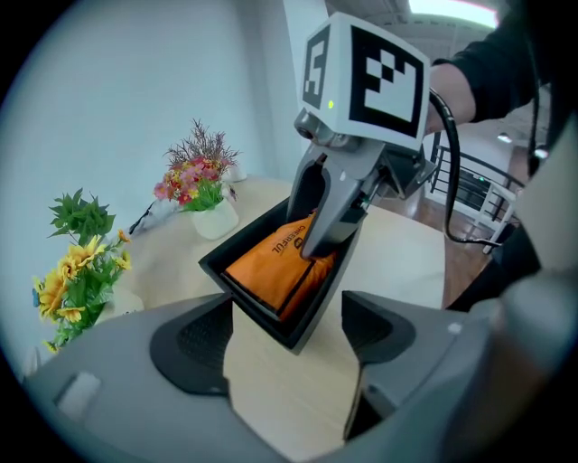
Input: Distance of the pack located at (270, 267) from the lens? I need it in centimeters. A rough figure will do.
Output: 14 centimeters
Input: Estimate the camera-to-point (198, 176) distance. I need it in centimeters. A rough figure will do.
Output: 21 centimeters
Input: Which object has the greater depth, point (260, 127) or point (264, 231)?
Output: Point (260, 127)
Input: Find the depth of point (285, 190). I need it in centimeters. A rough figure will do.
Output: 52 centimeters
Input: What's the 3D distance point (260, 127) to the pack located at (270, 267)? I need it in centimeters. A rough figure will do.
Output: 106 centimeters
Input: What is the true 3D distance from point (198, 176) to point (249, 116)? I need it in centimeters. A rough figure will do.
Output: 87 centimeters
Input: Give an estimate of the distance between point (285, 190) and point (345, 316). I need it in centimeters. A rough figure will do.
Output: 50 centimeters
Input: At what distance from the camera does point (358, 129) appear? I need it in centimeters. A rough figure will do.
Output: 7 centimeters
